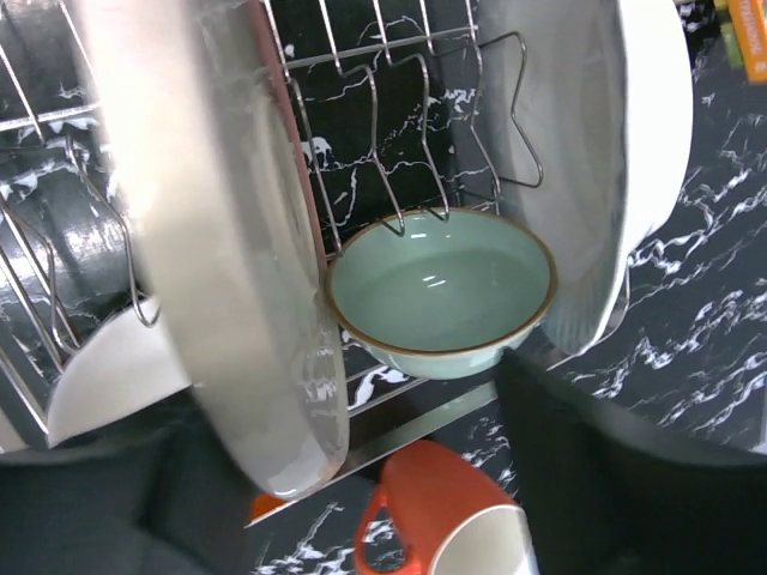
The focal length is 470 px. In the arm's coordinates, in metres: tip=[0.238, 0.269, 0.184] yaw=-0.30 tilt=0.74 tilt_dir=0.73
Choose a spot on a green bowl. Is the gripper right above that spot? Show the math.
Green bowl: pixel (439, 294)
Where the gripper would land: (271, 263)
Error right in the picture ≈ 0.073 m
Error up in the picture ≈ -0.009 m
Picture right, in the arm's axes = (cos(yaw), sin(yaw)) = (cos(-0.30), sin(-0.30)) = (0.955, -0.296)
Picture up, in the arm's axes = (-sin(yaw), cos(yaw)) = (0.296, 0.955)
Move = error right × picture right + error up × picture up = 0.073 × (0.955, -0.296) + (-0.009) × (0.296, 0.955) = (0.067, -0.030) m
Target = tip + move = (0.238, 0.269) + (0.067, -0.030) = (0.305, 0.239) m
Length of the move = √(0.067² + (-0.030)²) = 0.073 m
Lined up (within 0.02 m)? 0.073 ≥ 0.02, so no
